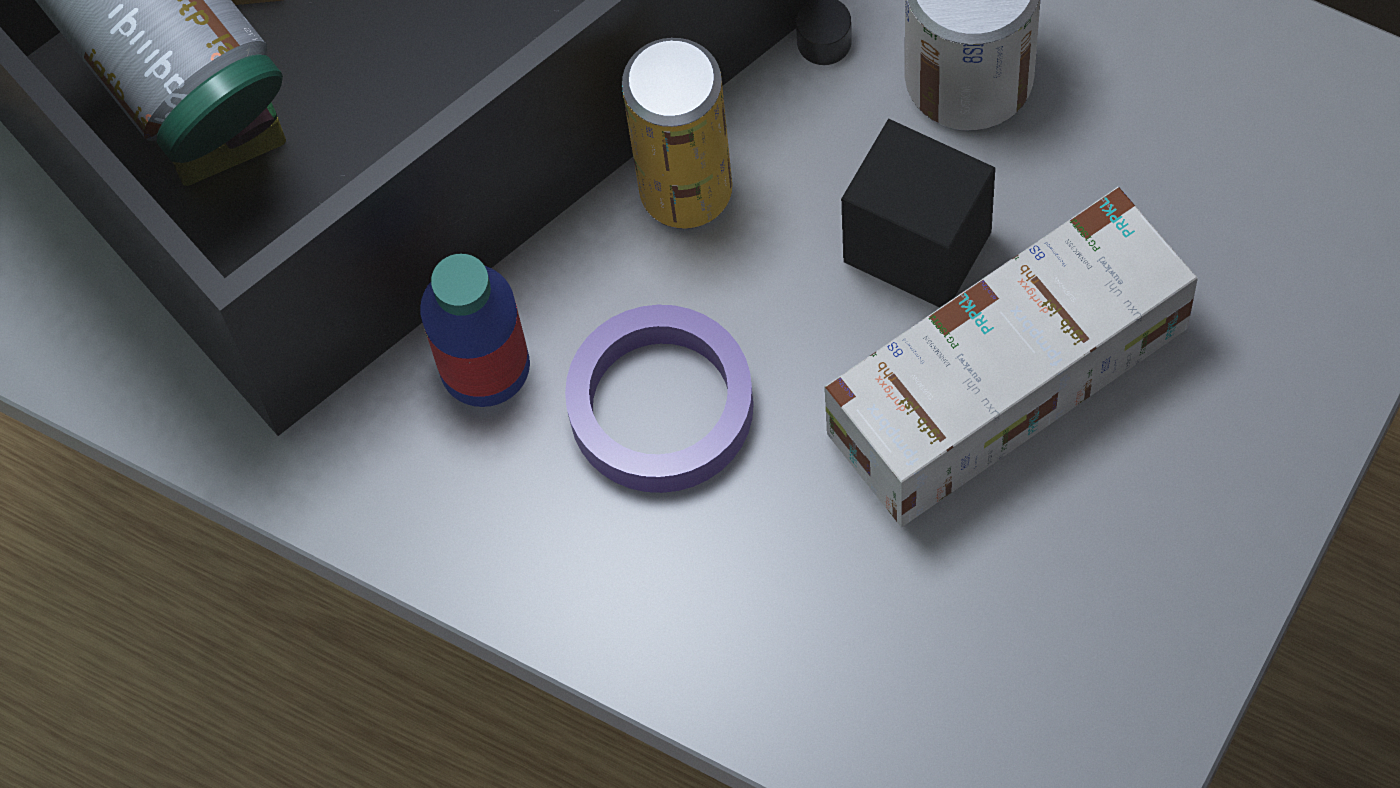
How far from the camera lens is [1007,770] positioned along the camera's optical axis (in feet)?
5.674

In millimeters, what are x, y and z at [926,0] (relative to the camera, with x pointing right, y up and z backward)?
(123, 213, -1785)

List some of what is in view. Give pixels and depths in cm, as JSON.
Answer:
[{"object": "box", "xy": [1009, 356], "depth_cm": 174.6}, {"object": "bottle", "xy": [474, 332], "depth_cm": 174.7}]

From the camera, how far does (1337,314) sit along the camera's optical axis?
5.969 feet

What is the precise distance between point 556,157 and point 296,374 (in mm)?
186

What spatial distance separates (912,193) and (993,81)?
3.72 inches

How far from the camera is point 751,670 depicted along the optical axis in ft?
5.769

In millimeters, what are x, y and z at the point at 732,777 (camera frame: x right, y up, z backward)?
(17, -203, -1743)

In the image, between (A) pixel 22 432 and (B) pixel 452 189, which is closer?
(B) pixel 452 189

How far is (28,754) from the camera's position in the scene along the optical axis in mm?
2407

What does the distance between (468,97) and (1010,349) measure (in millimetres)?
316

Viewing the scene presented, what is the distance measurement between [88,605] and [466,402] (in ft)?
2.365

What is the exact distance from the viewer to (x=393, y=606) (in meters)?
1.797

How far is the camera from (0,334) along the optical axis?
1860 mm

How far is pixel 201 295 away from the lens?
5.544 ft

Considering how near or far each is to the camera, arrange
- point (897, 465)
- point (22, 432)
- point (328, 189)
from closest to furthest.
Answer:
point (897, 465), point (328, 189), point (22, 432)

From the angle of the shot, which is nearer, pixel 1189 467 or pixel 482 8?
pixel 1189 467

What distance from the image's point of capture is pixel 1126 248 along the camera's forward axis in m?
1.767
